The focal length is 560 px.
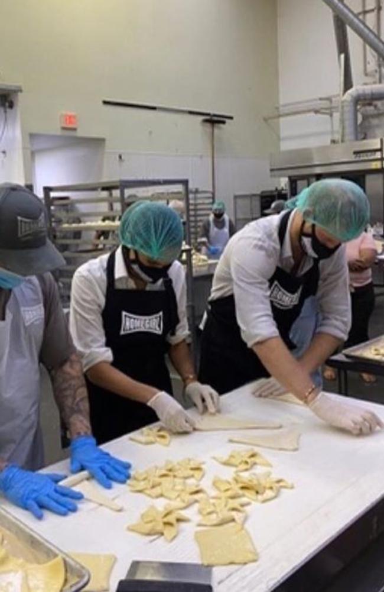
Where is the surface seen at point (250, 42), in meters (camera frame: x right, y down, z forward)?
(0.83, -3.59, 8.01)

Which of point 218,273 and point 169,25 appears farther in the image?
point 169,25

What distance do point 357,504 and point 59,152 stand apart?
6464 millimetres

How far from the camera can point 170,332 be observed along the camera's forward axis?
66.5 inches

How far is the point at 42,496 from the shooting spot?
3.45 feet

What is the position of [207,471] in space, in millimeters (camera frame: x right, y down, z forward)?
(33, 374, 1206)

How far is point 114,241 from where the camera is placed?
4.36 metres

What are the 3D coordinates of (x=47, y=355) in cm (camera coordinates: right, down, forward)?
(-36, 15, 142)

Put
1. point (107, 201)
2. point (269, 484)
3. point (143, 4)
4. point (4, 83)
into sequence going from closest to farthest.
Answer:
point (269, 484), point (107, 201), point (4, 83), point (143, 4)

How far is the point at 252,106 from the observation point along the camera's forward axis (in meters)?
8.22

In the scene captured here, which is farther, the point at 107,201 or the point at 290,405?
the point at 107,201

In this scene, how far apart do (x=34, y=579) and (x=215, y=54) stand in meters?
7.76

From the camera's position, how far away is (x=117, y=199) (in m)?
4.31

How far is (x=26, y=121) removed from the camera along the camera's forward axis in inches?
227

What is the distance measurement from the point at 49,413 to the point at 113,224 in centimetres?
153

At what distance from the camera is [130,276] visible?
157cm

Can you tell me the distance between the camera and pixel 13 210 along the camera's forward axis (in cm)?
106

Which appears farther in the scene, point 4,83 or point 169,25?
point 169,25

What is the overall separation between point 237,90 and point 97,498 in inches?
302

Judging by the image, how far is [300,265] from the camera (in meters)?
1.69

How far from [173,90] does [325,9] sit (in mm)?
2483

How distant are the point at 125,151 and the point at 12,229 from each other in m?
5.91

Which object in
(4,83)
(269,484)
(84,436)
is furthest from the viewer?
(4,83)
